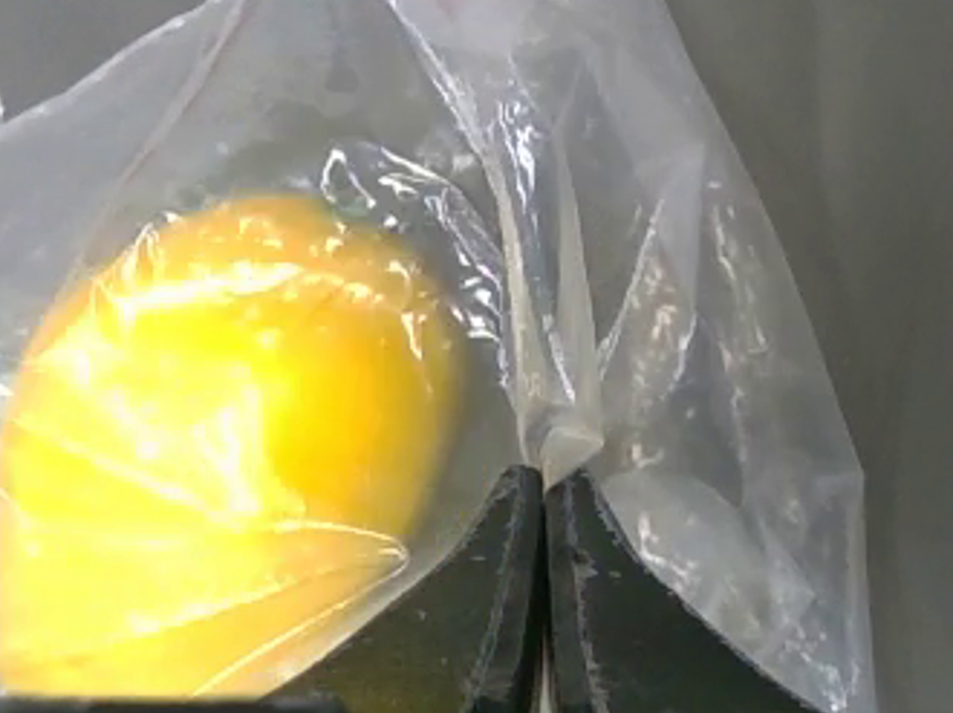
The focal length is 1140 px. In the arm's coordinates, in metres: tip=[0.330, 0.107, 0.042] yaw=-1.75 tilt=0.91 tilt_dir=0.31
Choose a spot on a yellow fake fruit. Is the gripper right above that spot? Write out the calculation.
Yellow fake fruit: pixel (223, 440)
Spot straight below the gripper: (609, 465)
Gap right in the picture ≈ -0.034 m
Gap up in the picture ≈ 0.007 m
Picture right, in the arm's axes = (cos(yaw), sin(yaw)) = (cos(-1.75), sin(-1.75)) = (-0.178, -0.984)
Picture up, in the arm's axes = (-sin(yaw), cos(yaw)) = (0.984, -0.178)
Move = gap right × picture right + gap up × picture up = -0.034 × (-0.178, -0.984) + 0.007 × (0.984, -0.178) = (0.013, 0.032) m
Goal = tip + move = (0.330, 0.107) + (0.013, 0.032) = (0.343, 0.139) m
Length of the move = √(0.013² + 0.032²) = 0.035 m
Lined up (within 0.02 m)? 0.035 ≥ 0.02, so no
